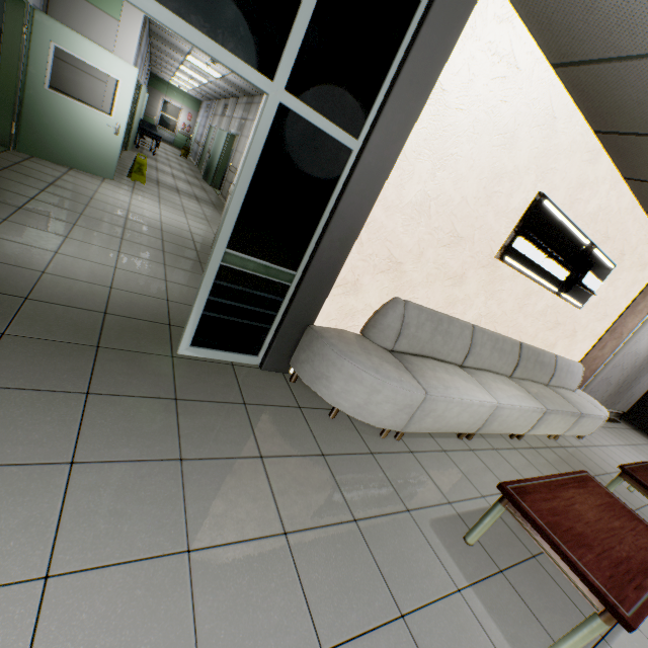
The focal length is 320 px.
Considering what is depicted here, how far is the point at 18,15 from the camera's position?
462 cm

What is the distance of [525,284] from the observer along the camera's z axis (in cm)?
409

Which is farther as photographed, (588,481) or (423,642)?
(588,481)

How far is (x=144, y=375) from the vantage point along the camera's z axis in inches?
89.9

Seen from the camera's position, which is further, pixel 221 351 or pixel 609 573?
pixel 221 351

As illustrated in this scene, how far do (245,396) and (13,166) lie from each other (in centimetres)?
529

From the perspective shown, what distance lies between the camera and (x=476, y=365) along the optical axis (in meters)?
4.00

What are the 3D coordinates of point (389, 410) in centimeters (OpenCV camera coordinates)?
(55, 72, 271)

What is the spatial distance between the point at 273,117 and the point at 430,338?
8.05 feet

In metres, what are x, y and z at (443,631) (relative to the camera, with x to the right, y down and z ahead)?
(0.62, 1.58, 1.67)

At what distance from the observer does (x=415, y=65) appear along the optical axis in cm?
219

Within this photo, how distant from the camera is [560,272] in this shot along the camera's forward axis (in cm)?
408

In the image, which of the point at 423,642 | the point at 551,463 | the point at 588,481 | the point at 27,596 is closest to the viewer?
the point at 27,596

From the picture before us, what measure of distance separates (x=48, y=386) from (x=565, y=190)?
4.84 m

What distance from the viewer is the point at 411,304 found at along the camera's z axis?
10.6 feet

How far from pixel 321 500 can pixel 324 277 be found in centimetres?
168

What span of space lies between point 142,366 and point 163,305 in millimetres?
1046

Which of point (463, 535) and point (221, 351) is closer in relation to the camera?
point (463, 535)

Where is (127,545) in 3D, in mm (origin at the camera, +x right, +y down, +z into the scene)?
(-837, 940, 1377)

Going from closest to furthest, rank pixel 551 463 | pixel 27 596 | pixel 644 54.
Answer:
pixel 27 596, pixel 644 54, pixel 551 463

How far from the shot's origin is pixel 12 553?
120cm

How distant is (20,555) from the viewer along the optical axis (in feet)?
3.95

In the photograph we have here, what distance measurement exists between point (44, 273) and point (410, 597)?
3601 mm
